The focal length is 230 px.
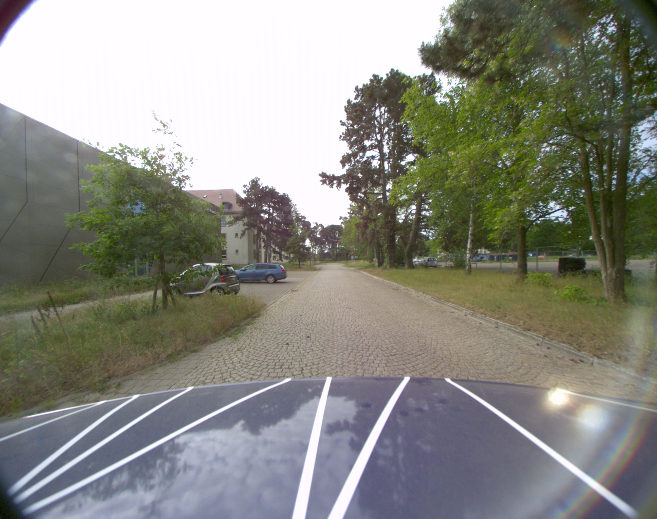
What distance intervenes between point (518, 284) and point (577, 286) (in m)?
1.67

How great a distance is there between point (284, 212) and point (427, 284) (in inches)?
1549

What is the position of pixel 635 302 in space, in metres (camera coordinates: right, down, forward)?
(7.38, 0.98, 5.57)

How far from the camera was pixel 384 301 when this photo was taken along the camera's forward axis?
910 cm

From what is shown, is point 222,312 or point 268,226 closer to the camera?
point 222,312

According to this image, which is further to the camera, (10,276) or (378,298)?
(10,276)

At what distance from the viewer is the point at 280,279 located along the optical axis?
1678cm

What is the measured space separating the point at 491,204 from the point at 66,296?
1674cm

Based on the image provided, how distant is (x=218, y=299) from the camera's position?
8.49 metres

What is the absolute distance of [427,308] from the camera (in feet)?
26.0

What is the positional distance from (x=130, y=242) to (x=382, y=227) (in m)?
18.1

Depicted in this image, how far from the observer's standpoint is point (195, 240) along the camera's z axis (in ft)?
20.9

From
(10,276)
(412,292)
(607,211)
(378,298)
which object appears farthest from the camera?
(10,276)

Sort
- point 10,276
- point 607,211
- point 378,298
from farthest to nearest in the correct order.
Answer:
1. point 10,276
2. point 378,298
3. point 607,211

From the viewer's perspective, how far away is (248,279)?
54.5ft

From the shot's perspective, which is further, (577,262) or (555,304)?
(577,262)

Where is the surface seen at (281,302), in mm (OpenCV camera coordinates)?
(-2092, 1756, 10000)

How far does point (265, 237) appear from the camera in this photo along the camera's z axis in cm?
5123

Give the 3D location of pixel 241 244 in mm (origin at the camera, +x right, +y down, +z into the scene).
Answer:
(-18509, -3646, 48524)

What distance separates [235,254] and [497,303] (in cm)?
4876

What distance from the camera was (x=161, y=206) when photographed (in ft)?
19.8

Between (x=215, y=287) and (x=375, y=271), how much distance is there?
61.9 ft

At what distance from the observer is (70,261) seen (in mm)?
15255
